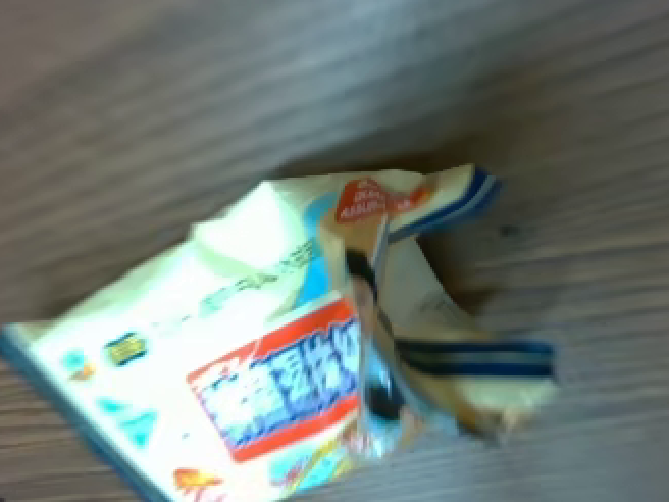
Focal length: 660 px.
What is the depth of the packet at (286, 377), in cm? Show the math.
True size ≈ 11.2 cm
Edge pixels: (225, 211), (324, 480)
Apparent size = √((324 - 225)² + (480 - 211)²) = 287 px
Depth = focal length × true size / apparent size = 660 × 11.2 / 287 = 25.8 cm
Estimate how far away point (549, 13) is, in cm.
22.2
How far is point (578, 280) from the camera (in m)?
0.26
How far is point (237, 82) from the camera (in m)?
0.25
